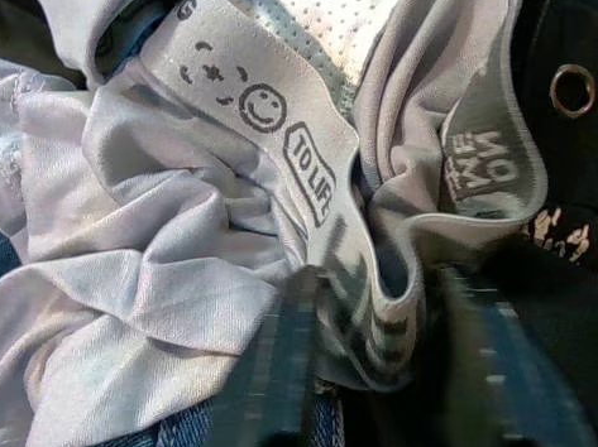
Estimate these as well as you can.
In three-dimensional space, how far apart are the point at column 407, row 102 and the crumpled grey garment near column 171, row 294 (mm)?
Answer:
60
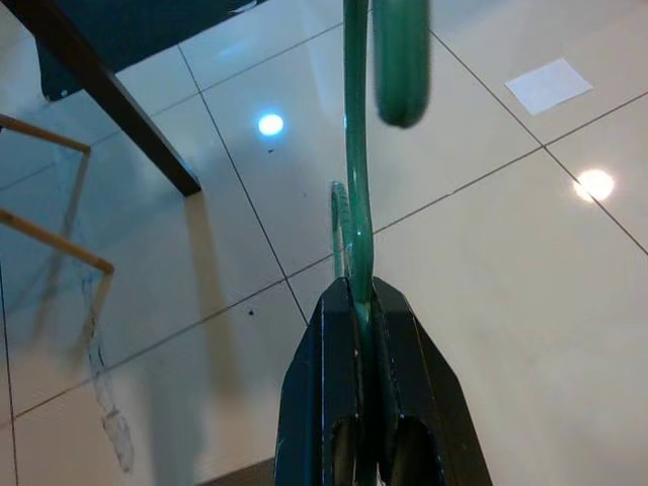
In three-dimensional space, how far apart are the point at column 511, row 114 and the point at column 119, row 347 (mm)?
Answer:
940
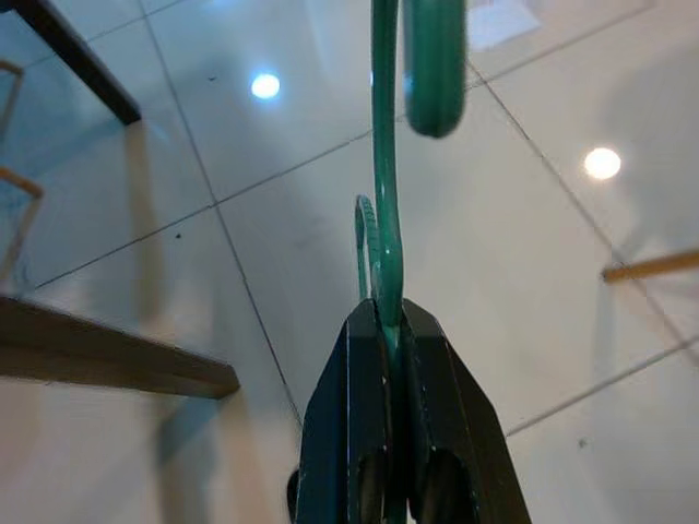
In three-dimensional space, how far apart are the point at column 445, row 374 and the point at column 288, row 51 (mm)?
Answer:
991
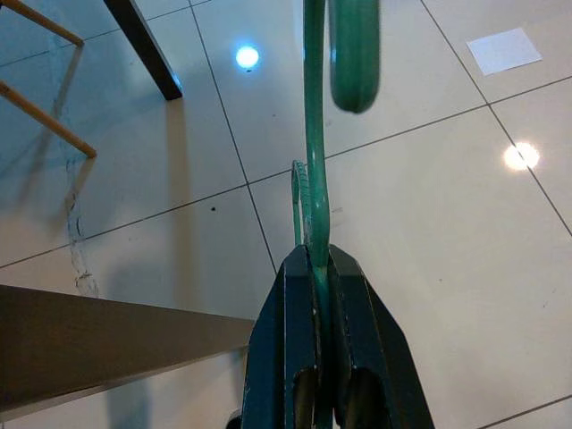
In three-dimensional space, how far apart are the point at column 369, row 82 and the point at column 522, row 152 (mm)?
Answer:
868
